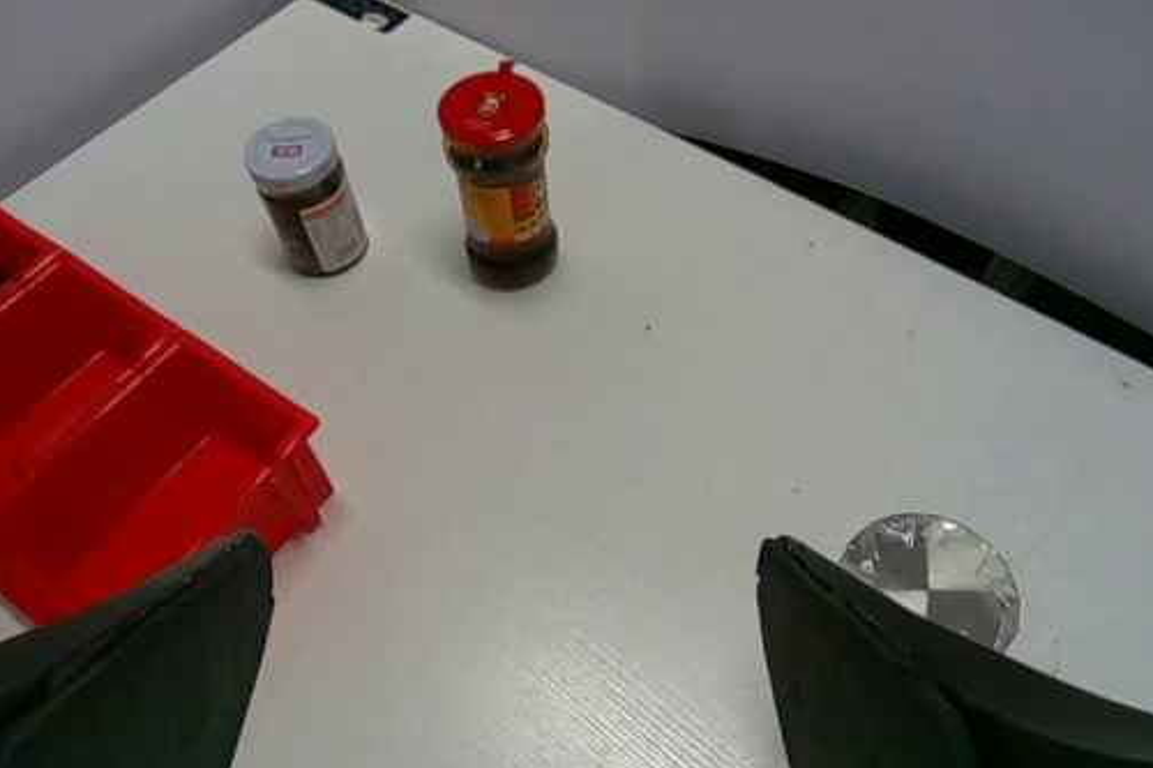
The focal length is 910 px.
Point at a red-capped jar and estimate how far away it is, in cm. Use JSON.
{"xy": [492, 111], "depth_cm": 54.0}
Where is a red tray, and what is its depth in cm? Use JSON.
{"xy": [61, 430], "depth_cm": 51.4}
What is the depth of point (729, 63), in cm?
67.3
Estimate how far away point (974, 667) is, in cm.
9.0
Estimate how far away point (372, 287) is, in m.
0.656
